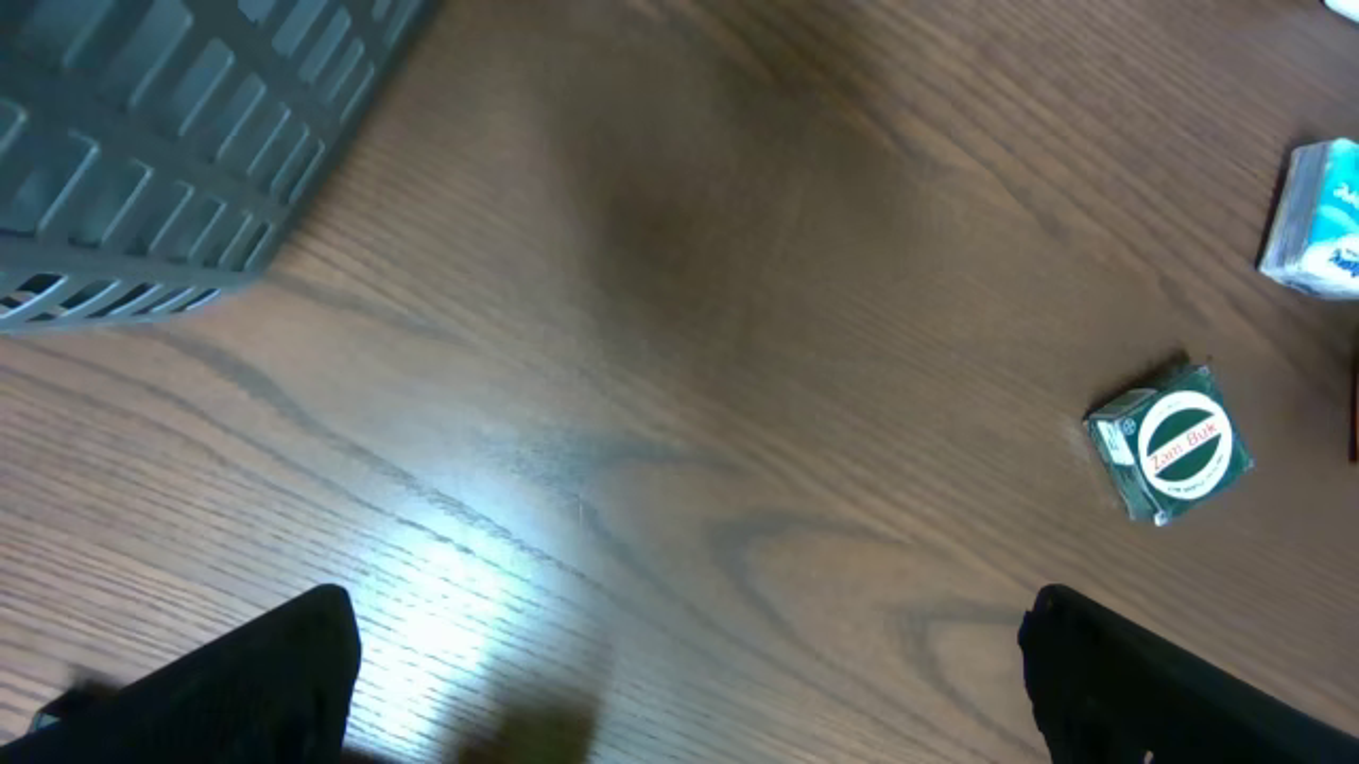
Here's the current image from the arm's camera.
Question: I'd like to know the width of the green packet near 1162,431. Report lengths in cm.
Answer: 6.7cm

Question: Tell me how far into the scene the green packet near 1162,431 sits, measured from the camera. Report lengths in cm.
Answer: 35.0cm

